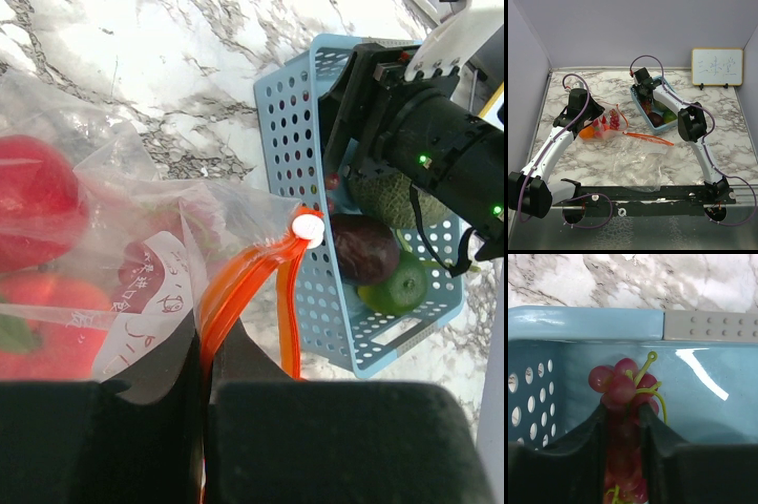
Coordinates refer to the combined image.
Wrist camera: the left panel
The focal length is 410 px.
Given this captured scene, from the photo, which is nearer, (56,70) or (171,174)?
(56,70)

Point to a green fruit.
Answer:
(399, 289)

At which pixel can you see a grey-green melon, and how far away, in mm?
(387, 193), 393 mm

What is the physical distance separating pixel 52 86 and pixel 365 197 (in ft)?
0.949

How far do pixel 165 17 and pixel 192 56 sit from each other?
35 millimetres

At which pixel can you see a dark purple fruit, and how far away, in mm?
[364,247], 392 mm

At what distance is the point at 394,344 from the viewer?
0.413 meters

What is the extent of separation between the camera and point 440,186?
277 millimetres

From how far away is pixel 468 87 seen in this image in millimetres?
649

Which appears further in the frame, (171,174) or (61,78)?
(171,174)

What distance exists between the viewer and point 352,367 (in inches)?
14.66

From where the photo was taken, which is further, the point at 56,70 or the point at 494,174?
the point at 56,70

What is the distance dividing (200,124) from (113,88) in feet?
0.253

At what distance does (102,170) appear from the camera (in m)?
0.290

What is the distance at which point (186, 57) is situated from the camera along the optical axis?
0.340 m

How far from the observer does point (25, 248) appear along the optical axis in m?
0.234

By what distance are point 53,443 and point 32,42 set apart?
0.313 metres

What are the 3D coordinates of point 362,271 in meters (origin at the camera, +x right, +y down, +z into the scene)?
(0.105, 0.019, 0.394)

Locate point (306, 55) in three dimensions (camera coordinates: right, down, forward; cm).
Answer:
(4.3, -15.3, 32.3)

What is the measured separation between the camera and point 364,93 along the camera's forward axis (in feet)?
0.955
